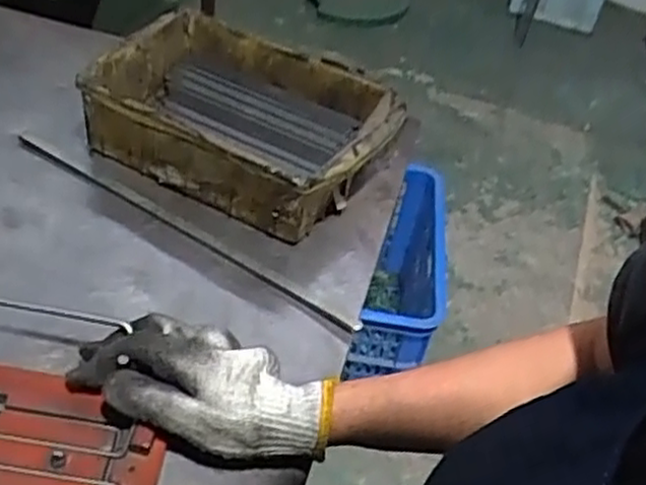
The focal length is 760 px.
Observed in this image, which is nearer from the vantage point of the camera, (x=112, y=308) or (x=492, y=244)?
(x=112, y=308)

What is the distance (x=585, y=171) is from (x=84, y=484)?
174.8 cm

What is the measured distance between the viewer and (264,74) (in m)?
0.741

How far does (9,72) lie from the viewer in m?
0.774

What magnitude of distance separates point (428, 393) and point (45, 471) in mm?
242

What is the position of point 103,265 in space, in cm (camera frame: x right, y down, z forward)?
(-17.3, 1.8, 59.3)

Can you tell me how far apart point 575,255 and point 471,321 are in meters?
0.383

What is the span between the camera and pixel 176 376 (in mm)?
470

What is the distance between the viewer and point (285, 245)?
2.102 feet

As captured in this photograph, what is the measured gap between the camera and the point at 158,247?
0.614m

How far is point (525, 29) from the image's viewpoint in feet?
7.542

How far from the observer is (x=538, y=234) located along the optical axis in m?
1.779

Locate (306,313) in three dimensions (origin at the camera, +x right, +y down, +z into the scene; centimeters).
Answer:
(-1.3, 5.6, 59.7)

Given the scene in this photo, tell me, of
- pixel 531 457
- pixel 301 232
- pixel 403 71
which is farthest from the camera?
pixel 403 71

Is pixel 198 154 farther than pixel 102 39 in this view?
No

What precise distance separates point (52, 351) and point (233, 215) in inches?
7.68

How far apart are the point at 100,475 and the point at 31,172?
1.049 ft

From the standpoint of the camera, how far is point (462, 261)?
5.367ft

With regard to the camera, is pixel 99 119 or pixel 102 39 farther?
pixel 102 39

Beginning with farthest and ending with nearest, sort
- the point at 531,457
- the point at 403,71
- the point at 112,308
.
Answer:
the point at 403,71
the point at 112,308
the point at 531,457

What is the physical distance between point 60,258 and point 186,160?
130mm

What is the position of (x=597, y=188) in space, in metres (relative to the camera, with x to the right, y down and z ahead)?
(0.693, -0.137, 1.921)

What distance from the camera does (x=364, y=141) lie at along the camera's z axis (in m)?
0.638
